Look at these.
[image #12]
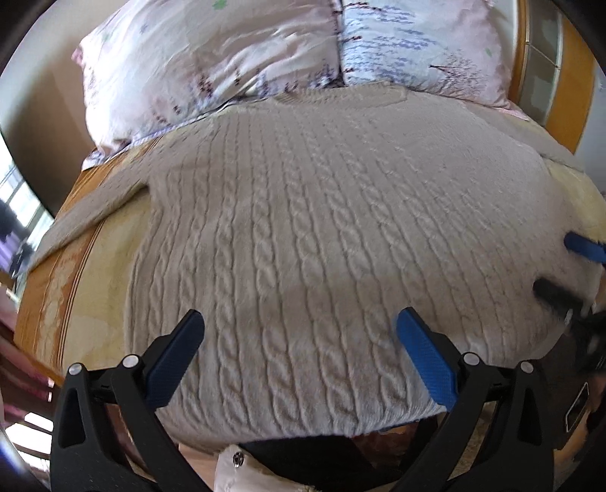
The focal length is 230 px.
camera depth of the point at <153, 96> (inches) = 10.6
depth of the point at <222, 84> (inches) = 11.7
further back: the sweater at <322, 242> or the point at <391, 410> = sweater at <322, 242>
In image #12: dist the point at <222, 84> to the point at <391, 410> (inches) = 17.4
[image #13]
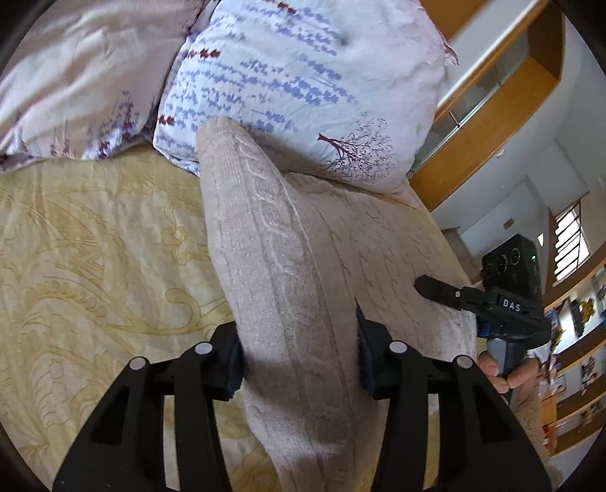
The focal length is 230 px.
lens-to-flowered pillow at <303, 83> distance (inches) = 6.9
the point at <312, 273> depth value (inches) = 3.9
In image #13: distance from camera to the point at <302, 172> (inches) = 10.0
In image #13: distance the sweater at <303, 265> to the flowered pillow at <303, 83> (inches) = 6.9
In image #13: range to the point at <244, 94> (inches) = 6.3
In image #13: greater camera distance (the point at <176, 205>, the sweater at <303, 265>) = point at <176, 205>
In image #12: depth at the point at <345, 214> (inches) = 6.1
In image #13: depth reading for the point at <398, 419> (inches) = 1.8
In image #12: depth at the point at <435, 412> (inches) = 3.4
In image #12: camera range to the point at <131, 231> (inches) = 7.3
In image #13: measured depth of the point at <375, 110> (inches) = 8.7
